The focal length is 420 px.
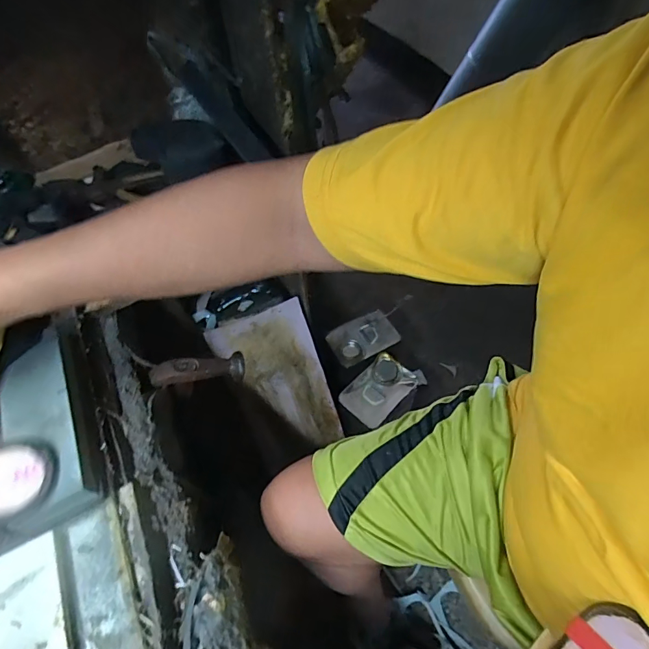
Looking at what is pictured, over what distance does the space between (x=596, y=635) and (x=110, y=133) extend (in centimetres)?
81.7

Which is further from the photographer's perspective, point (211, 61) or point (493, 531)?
point (211, 61)

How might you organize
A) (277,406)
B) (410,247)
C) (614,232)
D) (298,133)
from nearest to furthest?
(614,232)
(410,247)
(298,133)
(277,406)

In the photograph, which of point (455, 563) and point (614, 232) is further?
point (455, 563)

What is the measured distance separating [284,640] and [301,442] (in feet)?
1.16

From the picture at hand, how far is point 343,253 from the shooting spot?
297 mm

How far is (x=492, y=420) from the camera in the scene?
484mm

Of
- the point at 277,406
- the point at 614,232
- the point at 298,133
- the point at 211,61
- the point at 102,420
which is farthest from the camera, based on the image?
the point at 277,406

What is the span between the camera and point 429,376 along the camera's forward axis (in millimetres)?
1139

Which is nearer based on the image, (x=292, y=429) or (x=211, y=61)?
(x=211, y=61)

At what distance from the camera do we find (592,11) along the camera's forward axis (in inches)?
38.67

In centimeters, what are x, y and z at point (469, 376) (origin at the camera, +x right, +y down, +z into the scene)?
(39.2, 14.1, 113.5)

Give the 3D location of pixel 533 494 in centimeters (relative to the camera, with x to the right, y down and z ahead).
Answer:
(18.5, 15.1, 37.2)

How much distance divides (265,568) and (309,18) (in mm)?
856

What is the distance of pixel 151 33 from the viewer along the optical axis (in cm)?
55.9

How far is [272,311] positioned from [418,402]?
57.9 centimetres

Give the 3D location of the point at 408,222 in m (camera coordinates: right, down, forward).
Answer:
(0.050, -0.061, 0.250)

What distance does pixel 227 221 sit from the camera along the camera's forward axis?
0.963 feet

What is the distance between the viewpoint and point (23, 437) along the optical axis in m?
0.36

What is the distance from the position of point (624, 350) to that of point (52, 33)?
708mm

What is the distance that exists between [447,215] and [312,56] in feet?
0.90

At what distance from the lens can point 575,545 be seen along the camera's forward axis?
1.057 ft

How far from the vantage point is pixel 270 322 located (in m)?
0.74
